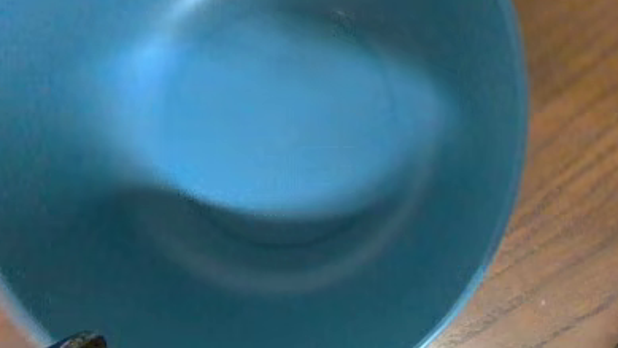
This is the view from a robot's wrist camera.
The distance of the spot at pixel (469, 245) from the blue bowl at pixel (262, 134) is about 96 millimeters.
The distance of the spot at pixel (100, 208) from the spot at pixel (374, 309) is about 115 millimeters.
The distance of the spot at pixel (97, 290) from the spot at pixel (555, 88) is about 178 millimeters.
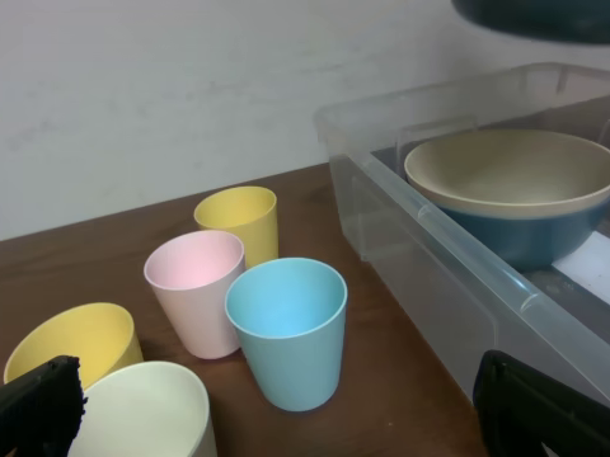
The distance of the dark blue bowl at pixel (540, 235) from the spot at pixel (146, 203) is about 476 millimeters.
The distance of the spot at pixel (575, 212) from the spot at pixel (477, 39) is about 397 millimeters.
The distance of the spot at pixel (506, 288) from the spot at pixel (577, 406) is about 115 millimeters.
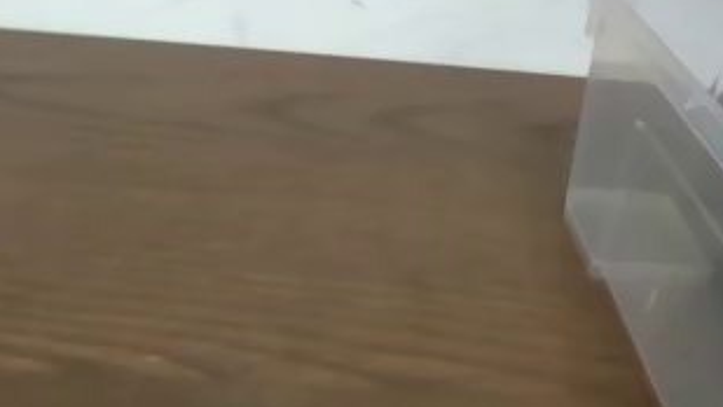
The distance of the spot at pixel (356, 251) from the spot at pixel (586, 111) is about 143 millimeters.
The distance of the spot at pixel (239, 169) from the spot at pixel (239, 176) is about 9 millimeters.
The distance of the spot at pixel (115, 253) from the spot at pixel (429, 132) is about 231 millimeters.
